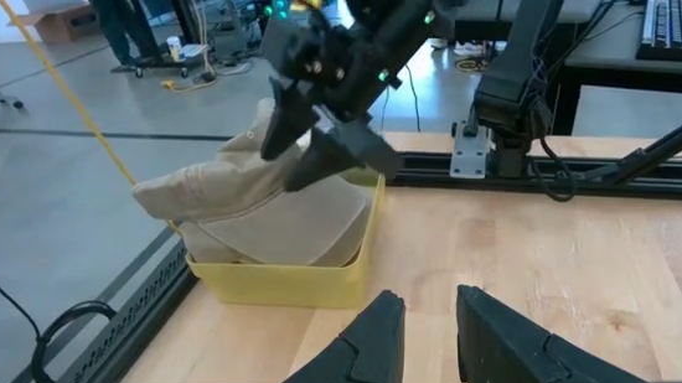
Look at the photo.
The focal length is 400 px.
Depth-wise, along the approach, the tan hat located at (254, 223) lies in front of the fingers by three hundred two millimetres.
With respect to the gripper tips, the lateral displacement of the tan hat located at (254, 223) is one hundred fifty-three millimetres to the left.
